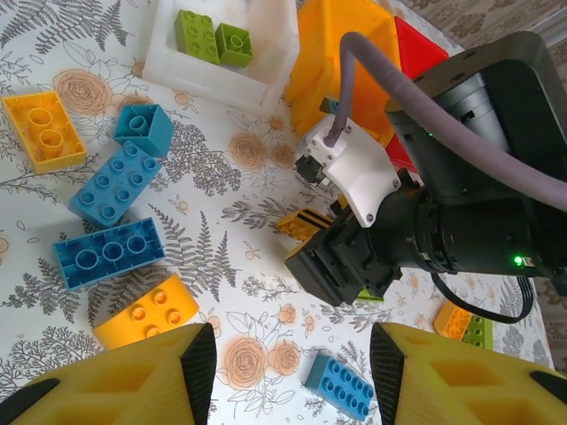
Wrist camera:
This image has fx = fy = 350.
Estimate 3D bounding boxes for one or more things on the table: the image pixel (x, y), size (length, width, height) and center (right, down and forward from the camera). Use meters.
1. yellow toy brick: [41, 121], [0.052, 0.032, 0.023], [-0.164, -0.052, 0.237] m
2. blue toy brick: [149, 127], [0.040, 0.037, 0.031], [-0.110, -0.065, 0.274] m

